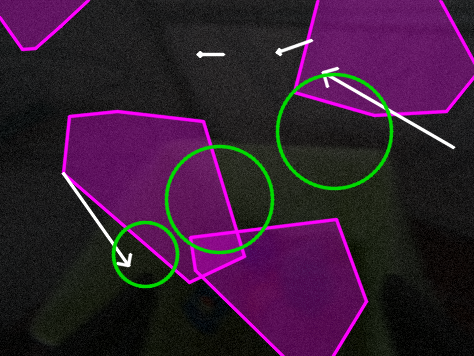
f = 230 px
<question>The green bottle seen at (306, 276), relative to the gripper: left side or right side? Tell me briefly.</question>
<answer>Pretty sure it's right.</answer>
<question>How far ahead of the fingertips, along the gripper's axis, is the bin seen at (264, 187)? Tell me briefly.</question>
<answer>The bin seen at (264, 187): 8.5 in.</answer>
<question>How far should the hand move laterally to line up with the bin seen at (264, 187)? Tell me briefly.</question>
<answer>Close to 0.1 in to the right.</answer>
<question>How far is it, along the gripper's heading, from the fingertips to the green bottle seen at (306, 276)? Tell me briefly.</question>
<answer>The green bottle seen at (306, 276) is 4.8 in ahead.</answer>
